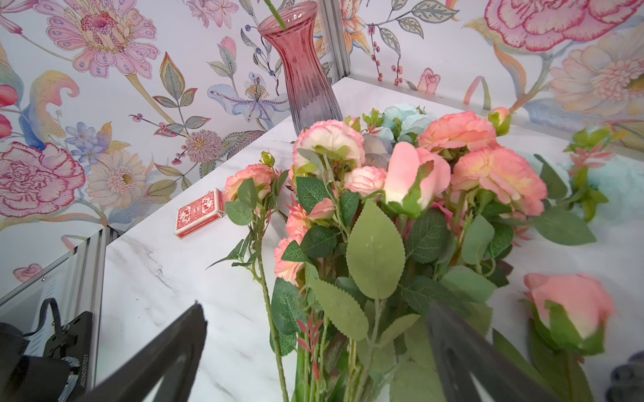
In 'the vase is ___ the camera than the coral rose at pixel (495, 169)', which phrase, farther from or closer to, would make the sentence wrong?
closer to

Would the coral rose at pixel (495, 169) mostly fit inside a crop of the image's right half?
yes

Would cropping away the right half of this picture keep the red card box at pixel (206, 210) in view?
yes

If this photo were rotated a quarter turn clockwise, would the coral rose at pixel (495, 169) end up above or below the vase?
below

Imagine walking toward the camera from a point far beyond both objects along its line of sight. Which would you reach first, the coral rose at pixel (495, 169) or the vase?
the vase

